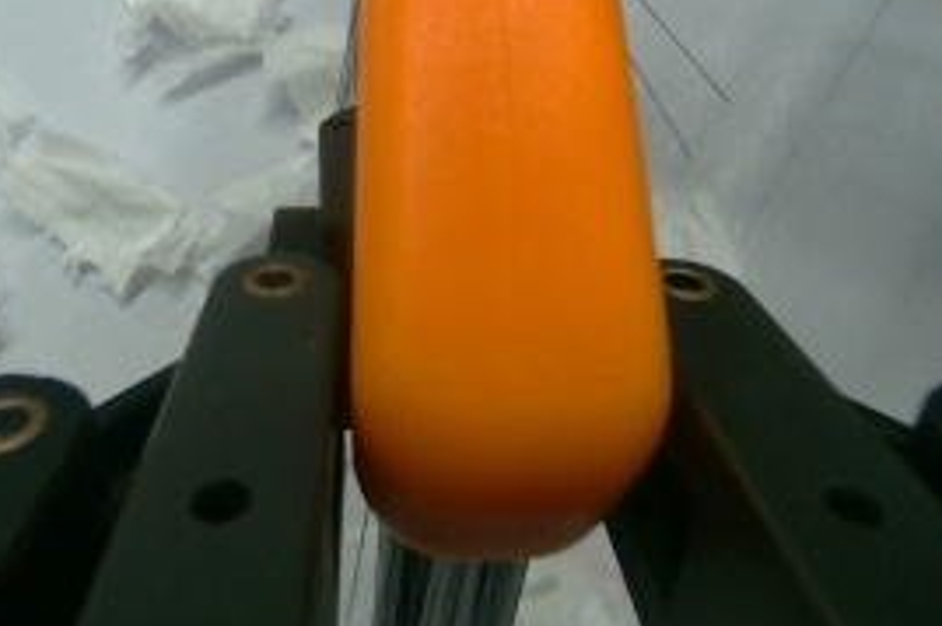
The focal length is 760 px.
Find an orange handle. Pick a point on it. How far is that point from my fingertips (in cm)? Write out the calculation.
Where the fingertips would meet: at (419, 208), depth ≈ 10.8 cm
Orange handle: at (513, 337), depth ≈ 6.7 cm
Ahead = object depth − fingertip depth = 6.7 − 10.8 = -4.1 cm
Right of the fingertips ≈ 0.6 cm
Down from the fingertips ≈ 1.3 cm
Straight-line distance = √(ahead² + right² + down²) = √((-4.1)² + 0.6² + 1.3²) = 4.3 cm
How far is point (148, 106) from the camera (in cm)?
23.6
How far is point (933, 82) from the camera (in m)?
0.26
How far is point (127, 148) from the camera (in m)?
0.23
